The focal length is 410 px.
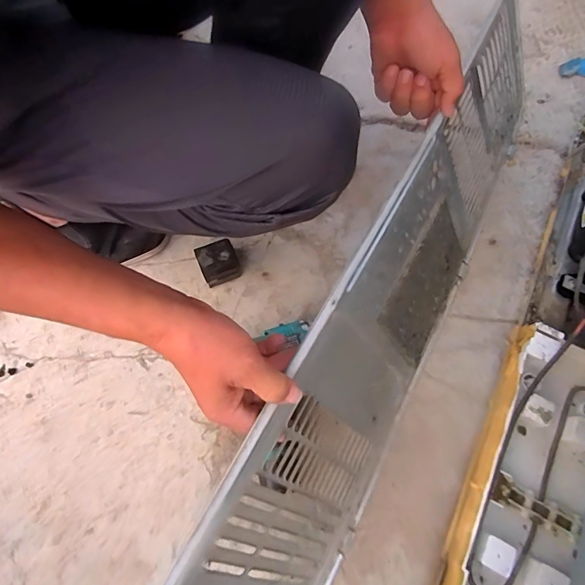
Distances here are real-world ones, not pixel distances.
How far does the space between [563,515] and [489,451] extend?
0.10m

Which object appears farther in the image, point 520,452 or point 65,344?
point 65,344

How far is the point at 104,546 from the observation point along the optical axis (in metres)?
0.50

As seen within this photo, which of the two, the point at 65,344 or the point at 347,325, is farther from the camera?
the point at 65,344

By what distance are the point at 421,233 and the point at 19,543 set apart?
607 mm

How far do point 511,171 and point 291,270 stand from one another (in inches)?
16.31

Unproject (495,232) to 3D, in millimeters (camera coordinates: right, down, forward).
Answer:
(323, -97, 640)

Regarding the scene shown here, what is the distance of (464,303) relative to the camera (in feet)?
1.97

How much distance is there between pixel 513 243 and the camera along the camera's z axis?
639mm

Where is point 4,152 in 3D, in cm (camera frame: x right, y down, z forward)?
(-24.3, -11.9, 34.1)

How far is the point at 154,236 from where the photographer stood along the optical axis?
0.62 metres

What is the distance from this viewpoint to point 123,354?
0.58 metres

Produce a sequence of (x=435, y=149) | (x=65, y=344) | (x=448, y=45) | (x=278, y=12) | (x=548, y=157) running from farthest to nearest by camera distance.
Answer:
(x=548, y=157) > (x=65, y=344) > (x=435, y=149) > (x=448, y=45) > (x=278, y=12)

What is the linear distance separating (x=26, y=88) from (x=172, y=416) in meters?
0.41

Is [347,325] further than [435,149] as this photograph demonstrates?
No

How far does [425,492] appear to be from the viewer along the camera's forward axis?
0.52 metres

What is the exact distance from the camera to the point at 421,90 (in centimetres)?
45.4

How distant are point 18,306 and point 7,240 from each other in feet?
0.16

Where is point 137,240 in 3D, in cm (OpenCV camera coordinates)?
(-23.2, -8.0, 61.0)

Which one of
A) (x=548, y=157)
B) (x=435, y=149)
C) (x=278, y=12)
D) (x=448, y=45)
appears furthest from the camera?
(x=548, y=157)

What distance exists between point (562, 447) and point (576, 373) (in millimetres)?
95

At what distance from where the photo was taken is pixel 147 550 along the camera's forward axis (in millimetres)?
507

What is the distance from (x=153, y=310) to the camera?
32.0 cm
